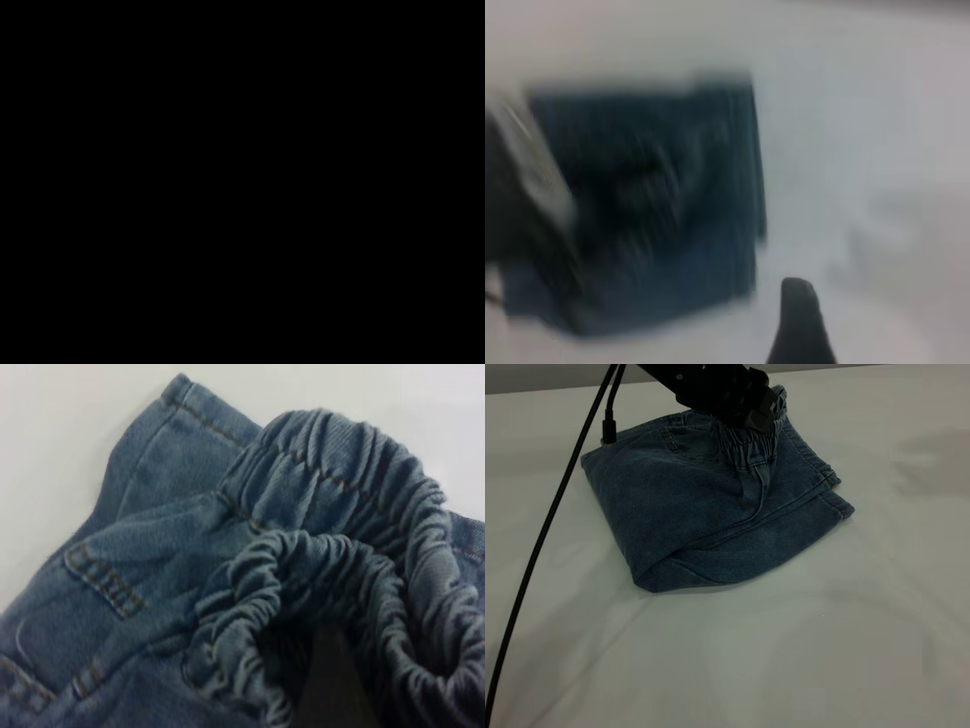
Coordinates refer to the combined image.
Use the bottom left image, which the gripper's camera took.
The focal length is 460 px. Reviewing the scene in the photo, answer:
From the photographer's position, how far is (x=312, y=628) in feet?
0.504

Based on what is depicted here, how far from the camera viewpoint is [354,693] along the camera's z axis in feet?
0.295
